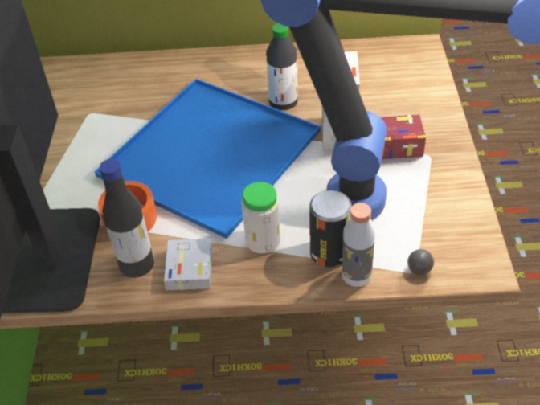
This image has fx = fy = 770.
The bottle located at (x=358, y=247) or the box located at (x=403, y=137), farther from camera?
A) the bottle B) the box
B)
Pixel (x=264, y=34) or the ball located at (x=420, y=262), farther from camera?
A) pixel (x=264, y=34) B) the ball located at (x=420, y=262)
A)
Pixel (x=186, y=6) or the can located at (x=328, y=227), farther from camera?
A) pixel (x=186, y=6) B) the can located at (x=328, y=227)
A)
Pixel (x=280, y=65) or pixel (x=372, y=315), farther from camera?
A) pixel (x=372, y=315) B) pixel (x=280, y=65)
A)
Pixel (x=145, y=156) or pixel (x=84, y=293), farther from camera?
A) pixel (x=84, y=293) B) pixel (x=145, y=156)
B)
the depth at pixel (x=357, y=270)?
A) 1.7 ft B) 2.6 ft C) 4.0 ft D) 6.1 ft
C)
